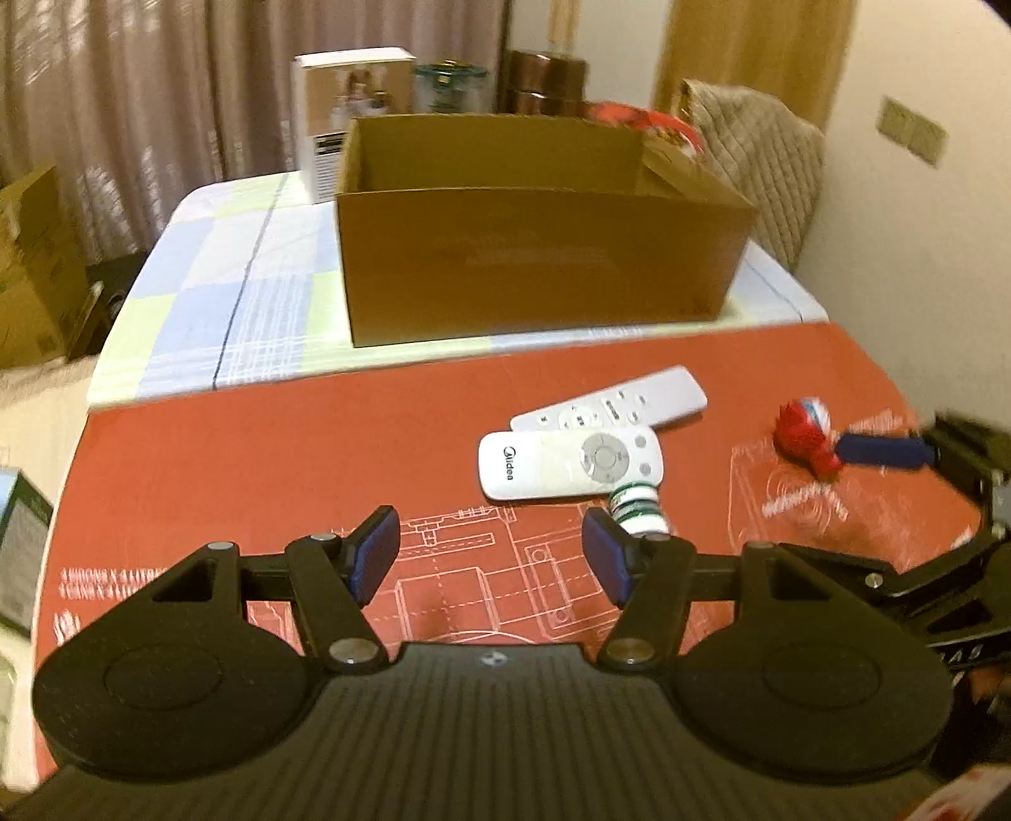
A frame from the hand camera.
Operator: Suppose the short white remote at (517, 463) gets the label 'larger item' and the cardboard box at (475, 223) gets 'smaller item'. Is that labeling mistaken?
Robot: yes
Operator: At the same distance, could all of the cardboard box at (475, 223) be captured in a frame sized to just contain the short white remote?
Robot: no
